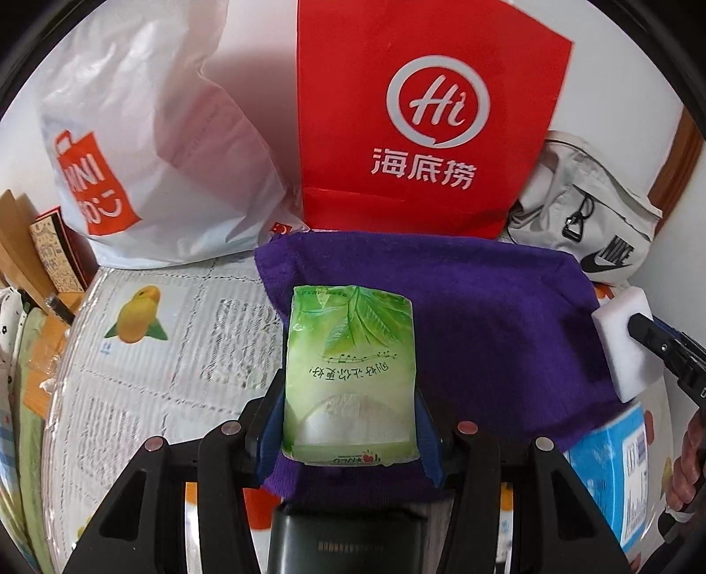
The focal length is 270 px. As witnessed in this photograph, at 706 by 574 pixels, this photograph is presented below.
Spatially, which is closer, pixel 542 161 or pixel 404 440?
pixel 404 440

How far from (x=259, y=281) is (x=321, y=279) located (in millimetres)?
61

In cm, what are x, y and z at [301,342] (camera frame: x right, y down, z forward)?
(-1.9, 1.4, 10.7)

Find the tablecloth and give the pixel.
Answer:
(155,353)

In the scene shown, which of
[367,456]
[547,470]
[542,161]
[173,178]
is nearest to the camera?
[547,470]

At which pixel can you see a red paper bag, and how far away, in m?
(424, 115), 0.171 m

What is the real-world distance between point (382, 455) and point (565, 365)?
0.245 meters

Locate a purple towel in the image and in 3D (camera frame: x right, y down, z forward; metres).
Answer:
[486,318], at (0.131, 0.011, 0.235)

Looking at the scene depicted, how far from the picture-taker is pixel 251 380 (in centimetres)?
19.0

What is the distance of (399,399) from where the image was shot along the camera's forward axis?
0.098 meters

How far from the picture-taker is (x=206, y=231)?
20.5cm

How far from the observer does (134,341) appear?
19.3 cm

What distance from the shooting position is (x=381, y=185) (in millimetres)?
235

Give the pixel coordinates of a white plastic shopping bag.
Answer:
(146,146)

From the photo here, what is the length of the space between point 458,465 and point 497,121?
0.803 feet

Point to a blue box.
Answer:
(618, 468)

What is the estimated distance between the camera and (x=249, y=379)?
19.1cm

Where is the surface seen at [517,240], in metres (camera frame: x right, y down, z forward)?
(0.228, -0.089, 0.306)

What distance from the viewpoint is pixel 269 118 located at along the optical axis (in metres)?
0.242

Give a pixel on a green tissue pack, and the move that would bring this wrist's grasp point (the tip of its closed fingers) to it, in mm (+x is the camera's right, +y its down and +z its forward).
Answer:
[349,375], offset (0, -9, -31)

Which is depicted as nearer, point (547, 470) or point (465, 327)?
point (547, 470)

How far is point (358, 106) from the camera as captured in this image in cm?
17.1

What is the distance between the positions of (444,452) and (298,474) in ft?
0.337
